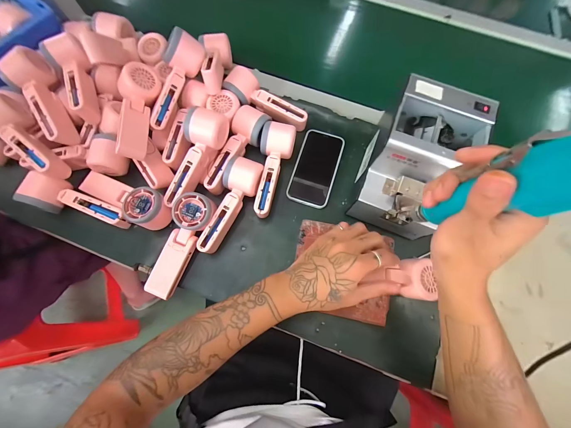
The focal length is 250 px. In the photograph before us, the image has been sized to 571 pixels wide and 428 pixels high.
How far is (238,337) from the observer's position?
0.981 feet

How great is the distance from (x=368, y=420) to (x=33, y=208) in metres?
0.680

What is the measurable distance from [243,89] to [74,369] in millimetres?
1231

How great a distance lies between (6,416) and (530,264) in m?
1.698

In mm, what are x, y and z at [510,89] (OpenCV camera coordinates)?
(940, -519, 1031)

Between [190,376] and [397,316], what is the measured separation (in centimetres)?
31.3

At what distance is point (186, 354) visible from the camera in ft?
0.952

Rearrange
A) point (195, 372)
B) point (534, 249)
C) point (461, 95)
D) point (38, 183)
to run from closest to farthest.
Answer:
point (195, 372)
point (461, 95)
point (38, 183)
point (534, 249)

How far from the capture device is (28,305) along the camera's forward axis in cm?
57.3

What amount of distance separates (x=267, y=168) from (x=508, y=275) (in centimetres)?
43.3

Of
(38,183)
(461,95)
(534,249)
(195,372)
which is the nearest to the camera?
(195,372)

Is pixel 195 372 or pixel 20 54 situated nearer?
pixel 195 372

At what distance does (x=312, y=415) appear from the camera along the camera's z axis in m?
0.418

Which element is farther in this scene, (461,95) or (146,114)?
(146,114)

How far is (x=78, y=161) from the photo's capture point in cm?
41.2

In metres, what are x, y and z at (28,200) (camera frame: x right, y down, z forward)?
(-0.392, -0.021, 0.377)

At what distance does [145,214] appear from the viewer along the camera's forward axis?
1.242 feet

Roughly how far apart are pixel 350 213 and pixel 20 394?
56.43 inches

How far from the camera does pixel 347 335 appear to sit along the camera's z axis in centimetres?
38.0

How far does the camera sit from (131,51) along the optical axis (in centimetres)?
45.2

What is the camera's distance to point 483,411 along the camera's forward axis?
0.826ft

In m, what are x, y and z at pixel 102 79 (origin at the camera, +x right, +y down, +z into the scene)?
(-0.317, -0.233, 0.427)

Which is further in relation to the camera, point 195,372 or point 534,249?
point 534,249
